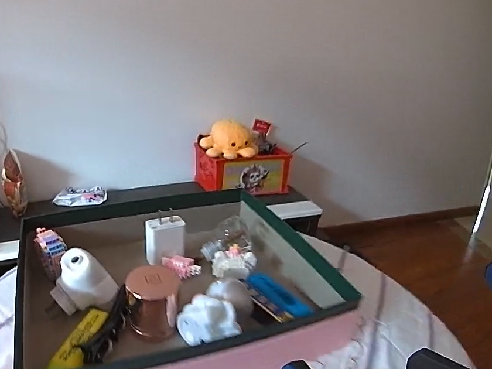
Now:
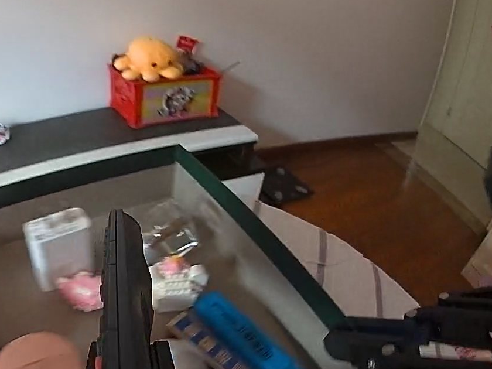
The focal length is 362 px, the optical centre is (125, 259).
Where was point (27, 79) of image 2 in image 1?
[125, 151]
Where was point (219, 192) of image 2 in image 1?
[270, 218]
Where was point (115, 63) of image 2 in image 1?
[200, 142]
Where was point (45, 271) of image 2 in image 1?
[154, 251]
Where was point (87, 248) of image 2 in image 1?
[182, 241]
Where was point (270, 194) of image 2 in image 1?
hidden
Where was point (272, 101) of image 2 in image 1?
[339, 180]
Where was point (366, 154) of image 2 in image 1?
[429, 231]
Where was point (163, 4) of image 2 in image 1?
[241, 90]
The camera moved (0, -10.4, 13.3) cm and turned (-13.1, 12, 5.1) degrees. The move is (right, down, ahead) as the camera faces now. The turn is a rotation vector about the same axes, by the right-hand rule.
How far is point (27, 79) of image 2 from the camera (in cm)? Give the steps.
In image 1: (125, 151)
Lens distortion: too large to triangulate
Depth by eye ≈ 103.7 cm
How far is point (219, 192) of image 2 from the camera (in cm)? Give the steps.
In image 1: (270, 218)
Lens distortion: too large to triangulate
Depth by eye ≈ 26.3 cm
